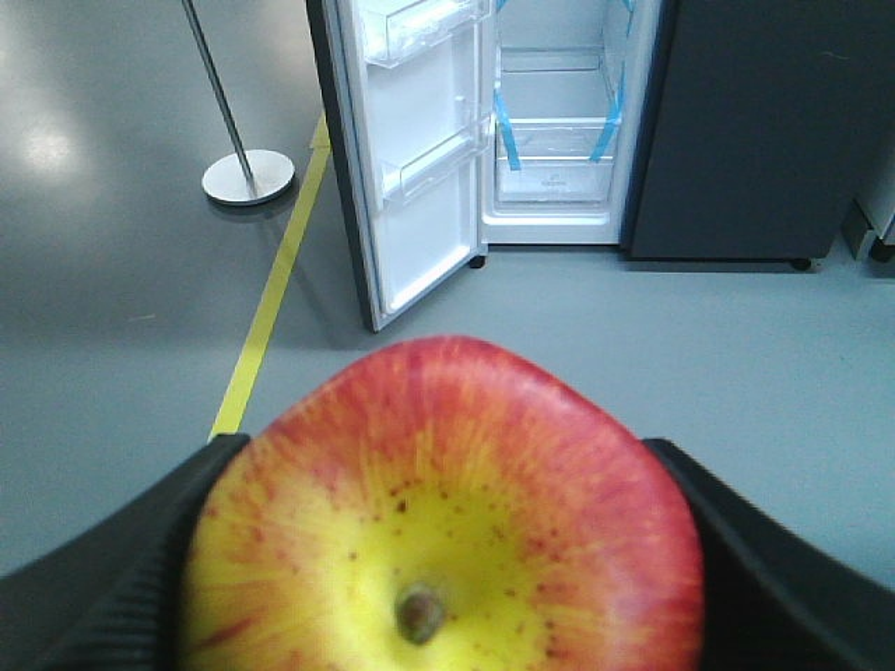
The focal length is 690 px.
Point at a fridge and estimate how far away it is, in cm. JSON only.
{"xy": [492, 122], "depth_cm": 156.0}
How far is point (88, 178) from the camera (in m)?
2.198
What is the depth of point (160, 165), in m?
2.228
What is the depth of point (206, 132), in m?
2.373
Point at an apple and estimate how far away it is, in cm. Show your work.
Pixel: (445, 513)
Edges: (206, 503), (685, 503)
Span in pixels = 685 - 206 = 479 px
True span ≈ 6.3 cm
Depth = focal length * true span / span in pixels = 690 * 6.3 / 479 = 9.1 cm
